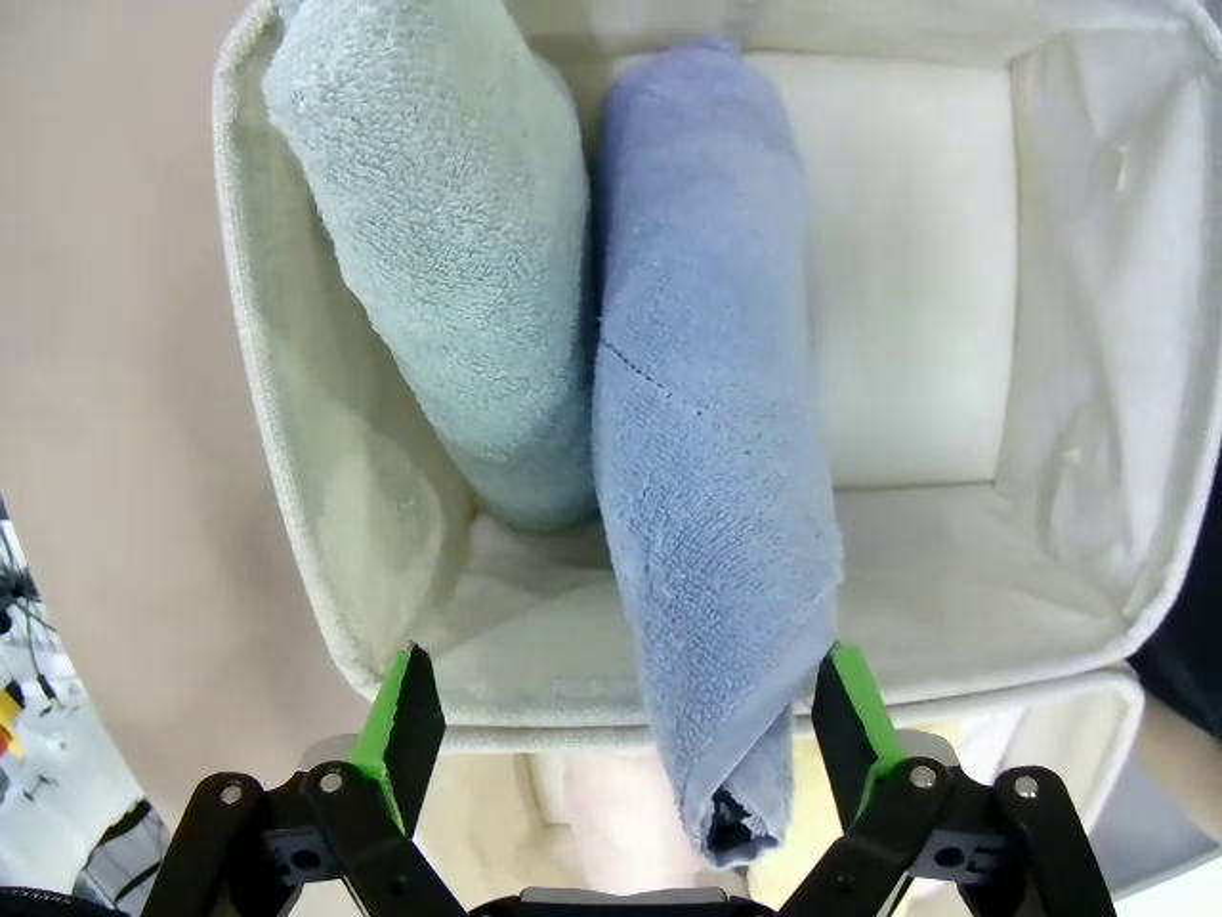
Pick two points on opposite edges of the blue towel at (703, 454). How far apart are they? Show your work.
Actual span ~ 5.7 cm
Edge pixels: (596, 465), (819, 444)
Apparent span = sqrt((819 - 596)**2 + (465 - 444)**2) = 224 px
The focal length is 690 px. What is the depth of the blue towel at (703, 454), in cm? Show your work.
Depth = focal length * actual span / apparent span = 690 * 5.7 / 224 = 17.6 cm
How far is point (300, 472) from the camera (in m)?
0.178
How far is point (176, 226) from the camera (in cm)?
28.1
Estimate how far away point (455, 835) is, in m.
0.262
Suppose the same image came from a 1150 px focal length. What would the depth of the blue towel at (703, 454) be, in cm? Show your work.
Depth = focal length * actual span / apparent span = 1150 * 5.7 / 224 = 29.3 cm
